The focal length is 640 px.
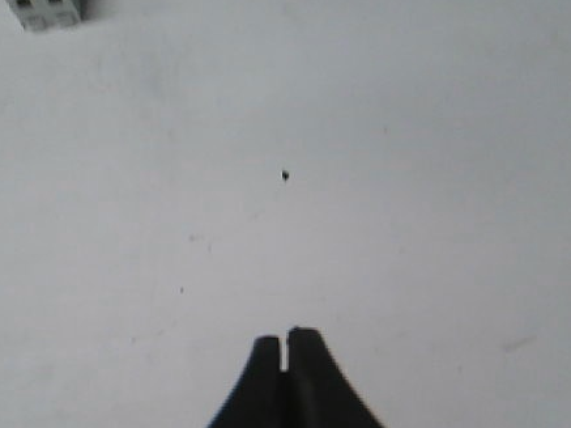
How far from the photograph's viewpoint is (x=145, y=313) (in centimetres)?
31.2

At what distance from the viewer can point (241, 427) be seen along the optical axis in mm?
82

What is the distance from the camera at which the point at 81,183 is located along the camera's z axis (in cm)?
34.5

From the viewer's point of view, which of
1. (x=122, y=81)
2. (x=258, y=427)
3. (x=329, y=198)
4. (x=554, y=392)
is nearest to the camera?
(x=258, y=427)

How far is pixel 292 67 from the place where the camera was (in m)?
0.375

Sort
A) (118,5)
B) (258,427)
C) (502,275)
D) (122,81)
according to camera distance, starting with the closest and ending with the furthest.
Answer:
(258,427) < (502,275) < (122,81) < (118,5)

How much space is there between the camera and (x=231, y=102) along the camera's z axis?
1.198 feet

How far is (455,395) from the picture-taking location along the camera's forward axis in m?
0.290

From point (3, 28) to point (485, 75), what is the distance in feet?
0.950

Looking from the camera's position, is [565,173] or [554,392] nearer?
[554,392]

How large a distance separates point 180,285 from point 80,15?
18.7cm

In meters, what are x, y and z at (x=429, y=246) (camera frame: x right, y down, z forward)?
(0.072, 0.016, 0.322)

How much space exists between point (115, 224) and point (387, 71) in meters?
0.175

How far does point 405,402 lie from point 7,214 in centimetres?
22.2

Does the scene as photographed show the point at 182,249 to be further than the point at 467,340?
Yes

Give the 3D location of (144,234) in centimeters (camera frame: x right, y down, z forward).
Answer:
(-7.3, 1.1, 33.1)

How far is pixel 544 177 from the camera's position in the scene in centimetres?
33.7

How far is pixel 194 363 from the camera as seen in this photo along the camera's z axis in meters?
0.301

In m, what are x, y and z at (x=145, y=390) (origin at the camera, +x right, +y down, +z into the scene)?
(-0.064, 0.081, 0.296)

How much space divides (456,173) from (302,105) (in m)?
0.093

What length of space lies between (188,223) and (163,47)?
0.118m

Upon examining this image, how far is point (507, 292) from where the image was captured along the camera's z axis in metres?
0.310
